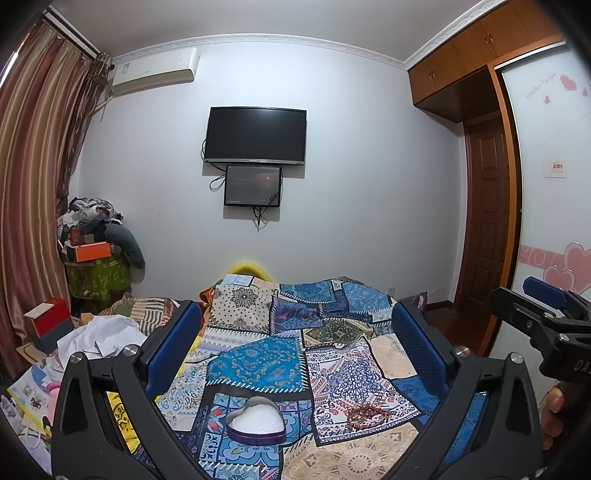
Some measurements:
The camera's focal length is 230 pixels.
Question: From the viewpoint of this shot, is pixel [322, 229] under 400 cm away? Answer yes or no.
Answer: Yes

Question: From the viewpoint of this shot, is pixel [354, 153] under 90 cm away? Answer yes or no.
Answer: No

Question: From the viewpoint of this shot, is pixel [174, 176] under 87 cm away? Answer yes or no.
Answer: No

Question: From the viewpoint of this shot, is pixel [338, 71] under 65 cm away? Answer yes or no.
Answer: No

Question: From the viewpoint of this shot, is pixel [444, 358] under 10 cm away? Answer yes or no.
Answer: Yes

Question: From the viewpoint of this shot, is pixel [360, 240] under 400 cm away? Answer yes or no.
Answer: Yes

